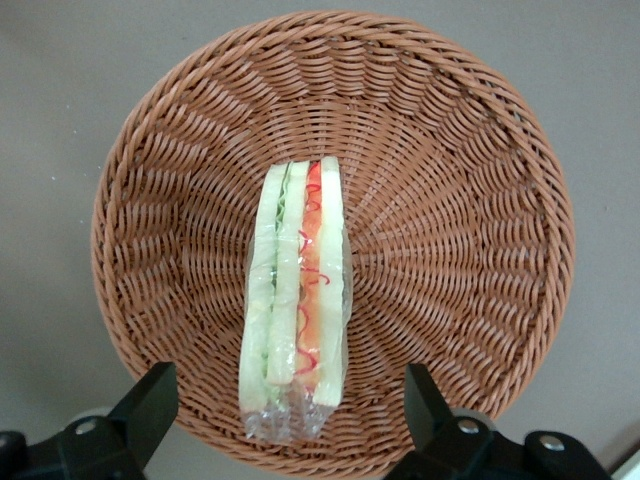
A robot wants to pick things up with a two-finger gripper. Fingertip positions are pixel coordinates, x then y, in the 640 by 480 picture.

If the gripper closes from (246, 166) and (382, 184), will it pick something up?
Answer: No

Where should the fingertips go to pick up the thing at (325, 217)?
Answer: [[214, 306], [382, 320]]

